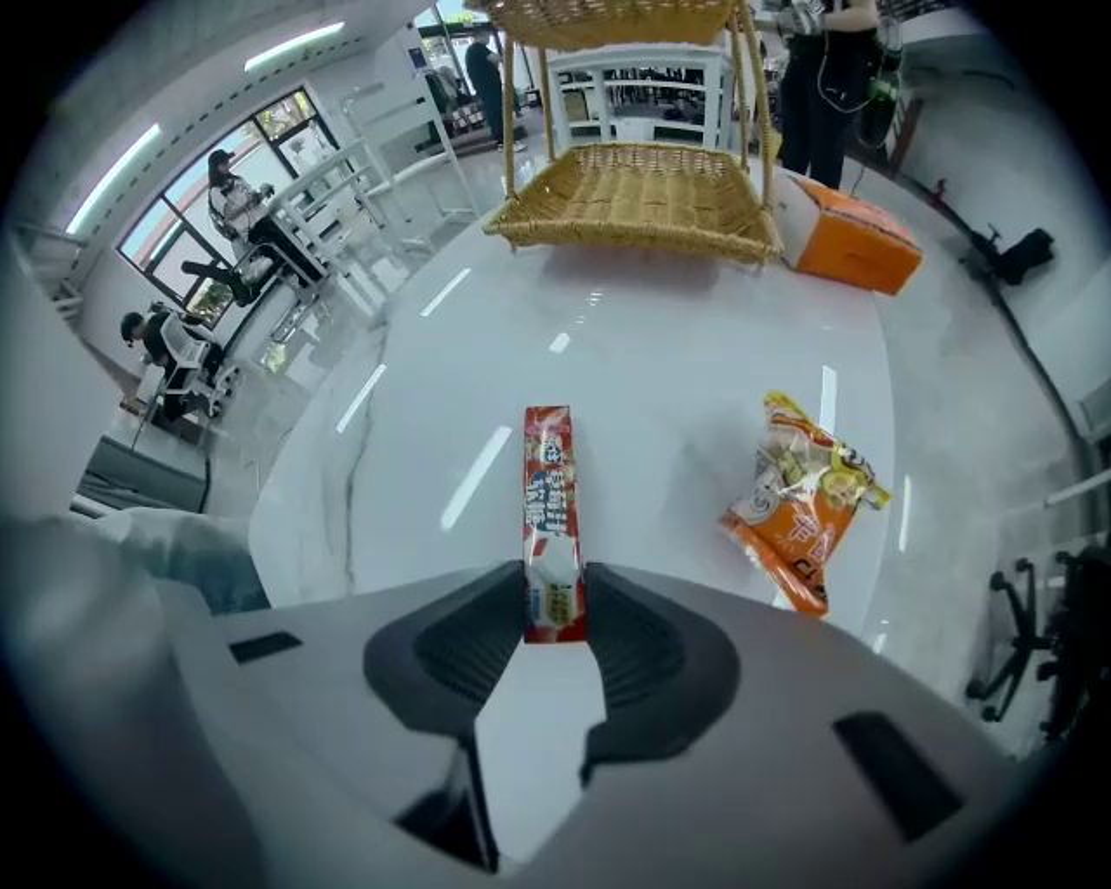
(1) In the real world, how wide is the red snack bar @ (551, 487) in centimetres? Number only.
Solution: 2.4
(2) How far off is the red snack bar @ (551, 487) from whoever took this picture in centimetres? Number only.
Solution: 11.6
